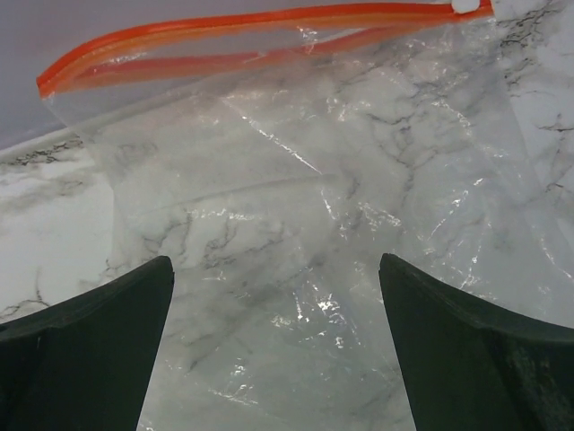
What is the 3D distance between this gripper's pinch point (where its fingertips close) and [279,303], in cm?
5.9

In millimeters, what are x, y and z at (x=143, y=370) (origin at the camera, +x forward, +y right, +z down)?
(120, -50, 52)

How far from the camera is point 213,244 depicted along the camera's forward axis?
8.13 inches

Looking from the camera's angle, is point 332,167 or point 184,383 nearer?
point 184,383

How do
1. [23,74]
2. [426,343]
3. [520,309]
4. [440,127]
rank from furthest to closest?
1. [440,127]
2. [520,309]
3. [23,74]
4. [426,343]

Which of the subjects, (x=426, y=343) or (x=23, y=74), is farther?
(x=23, y=74)

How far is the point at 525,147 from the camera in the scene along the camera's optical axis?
0.743 ft

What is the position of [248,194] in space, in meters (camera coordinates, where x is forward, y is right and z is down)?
(0.214, -0.025, -0.014)

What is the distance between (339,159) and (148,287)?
0.460 ft

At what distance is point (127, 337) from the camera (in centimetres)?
10.8

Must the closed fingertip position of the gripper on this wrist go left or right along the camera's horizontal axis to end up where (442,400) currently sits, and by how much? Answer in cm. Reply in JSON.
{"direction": "right", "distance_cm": 4.6}

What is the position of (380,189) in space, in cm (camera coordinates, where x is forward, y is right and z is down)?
(21.7, 5.6, -1.7)

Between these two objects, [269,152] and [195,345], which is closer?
[195,345]

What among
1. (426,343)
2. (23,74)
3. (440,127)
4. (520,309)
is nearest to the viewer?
(426,343)

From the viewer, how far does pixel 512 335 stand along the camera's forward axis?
0.217 feet

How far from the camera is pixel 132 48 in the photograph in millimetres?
179

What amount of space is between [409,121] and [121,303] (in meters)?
0.198

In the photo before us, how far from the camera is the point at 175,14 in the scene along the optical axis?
18.4 cm

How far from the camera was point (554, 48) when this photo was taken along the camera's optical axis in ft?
0.801

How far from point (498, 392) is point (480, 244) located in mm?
165

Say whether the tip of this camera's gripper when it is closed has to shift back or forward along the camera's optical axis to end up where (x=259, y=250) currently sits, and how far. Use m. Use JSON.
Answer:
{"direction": "forward", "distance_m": 0.058}

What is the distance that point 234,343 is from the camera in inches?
7.67

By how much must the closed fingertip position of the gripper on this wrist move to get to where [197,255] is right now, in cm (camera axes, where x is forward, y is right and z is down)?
(5.6, -4.7, 0.2)

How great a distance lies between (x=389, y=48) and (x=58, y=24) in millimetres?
194

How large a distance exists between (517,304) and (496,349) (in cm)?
16.9

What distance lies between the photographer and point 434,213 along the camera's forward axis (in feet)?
0.705

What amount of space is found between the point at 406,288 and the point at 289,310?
0.096m
